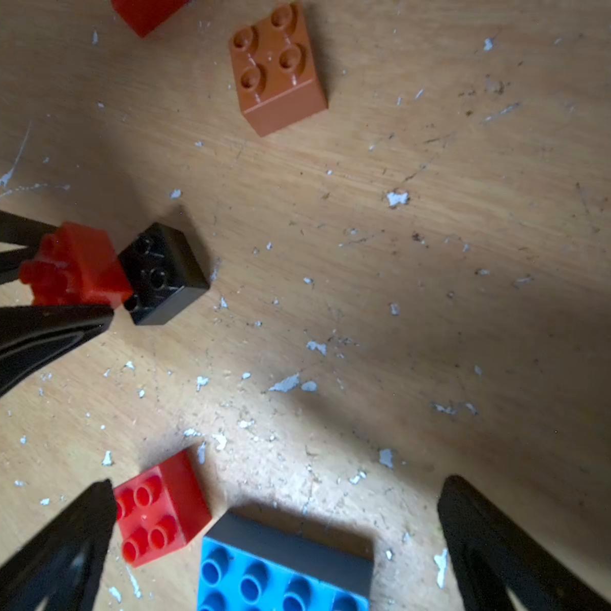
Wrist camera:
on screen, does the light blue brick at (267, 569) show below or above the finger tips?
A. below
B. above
A
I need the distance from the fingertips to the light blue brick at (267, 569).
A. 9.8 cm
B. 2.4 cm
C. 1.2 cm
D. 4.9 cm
D
